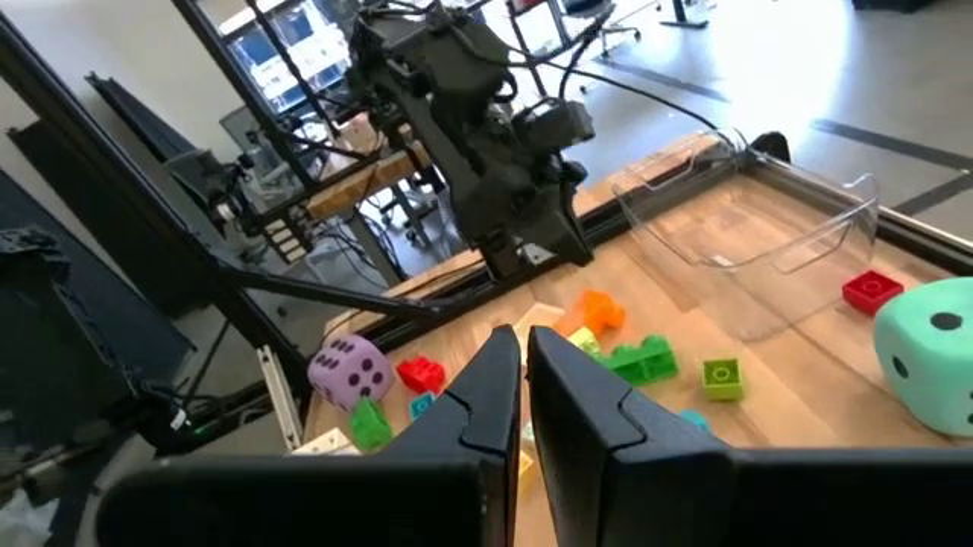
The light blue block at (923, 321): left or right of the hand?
Right.
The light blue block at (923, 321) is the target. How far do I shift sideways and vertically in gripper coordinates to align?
Right by 29.2 centimetres, down by 9.5 centimetres.
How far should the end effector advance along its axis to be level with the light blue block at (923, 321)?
20.9 centimetres.
